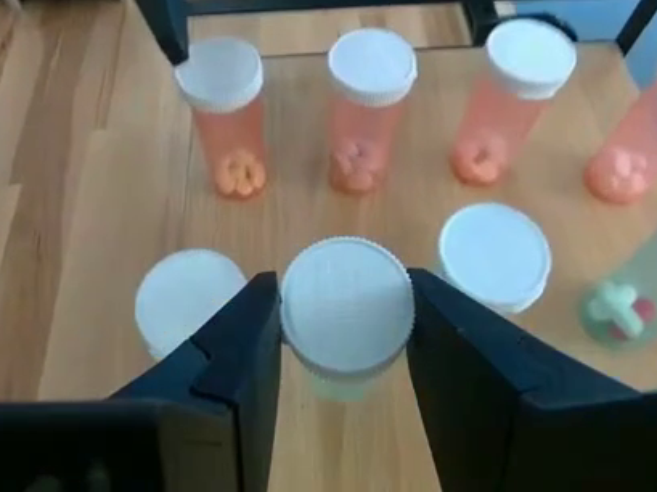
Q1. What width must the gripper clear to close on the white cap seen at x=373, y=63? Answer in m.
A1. 0.026 meters

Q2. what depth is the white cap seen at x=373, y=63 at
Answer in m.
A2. 0.156 meters

